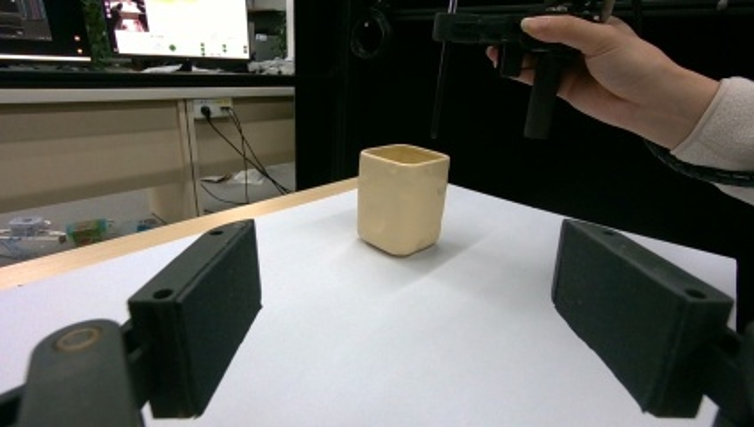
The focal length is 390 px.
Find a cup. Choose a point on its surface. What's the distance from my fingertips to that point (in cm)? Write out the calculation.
Where the fingertips would meet: at (412, 235), depth ~ 11.2 cm
Cup: at (402, 201), depth ~ 40.8 cm
Forward = object depth - fingertip depth = 40.8 - 11.2 = 29.6 cm
Right of the fingertips ~ 1.9 cm
Down from the fingertips ~ -1.8 cm
Distance = sqrt(forward**2 + right**2 + down**2) = sqrt(29.6**2 + 1.9**2 + (-1.8)**2) = 29.7 cm
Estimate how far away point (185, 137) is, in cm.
158.2
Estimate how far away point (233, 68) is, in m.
1.892
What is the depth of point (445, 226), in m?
0.534
